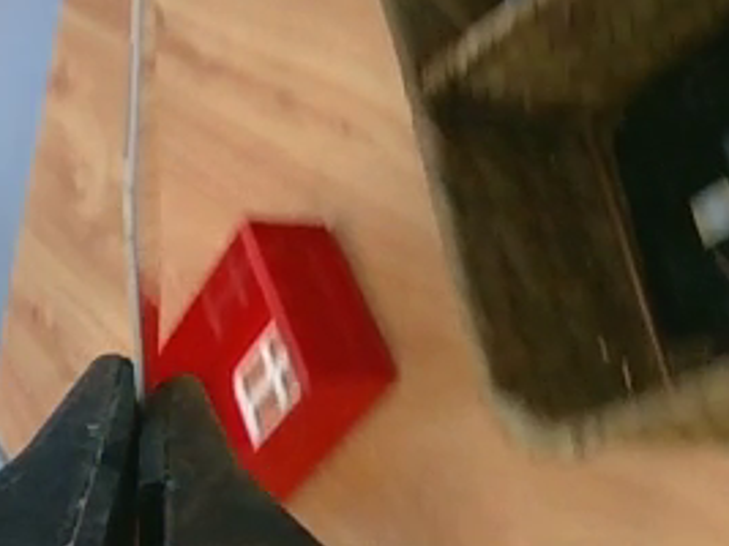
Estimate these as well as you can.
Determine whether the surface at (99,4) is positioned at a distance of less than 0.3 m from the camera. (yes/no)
No.
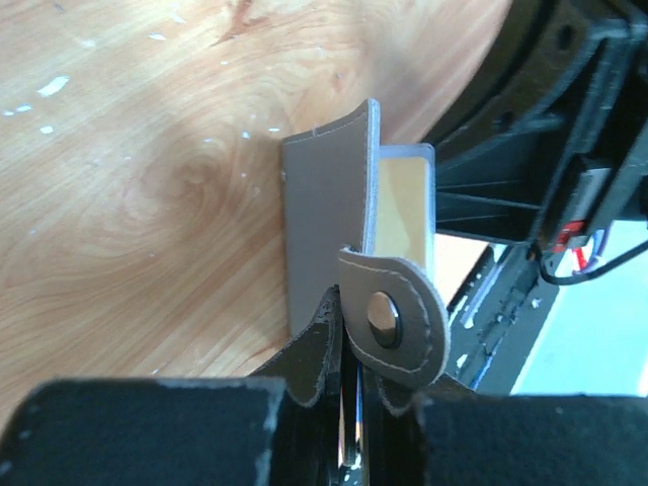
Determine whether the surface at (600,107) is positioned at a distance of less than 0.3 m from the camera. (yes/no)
Yes.
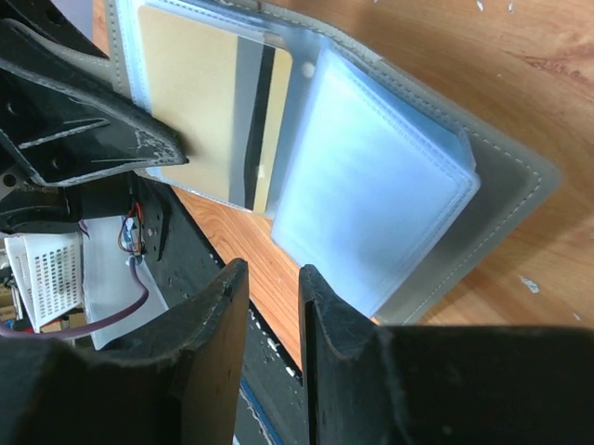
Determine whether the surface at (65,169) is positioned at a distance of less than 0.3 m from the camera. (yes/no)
Yes.
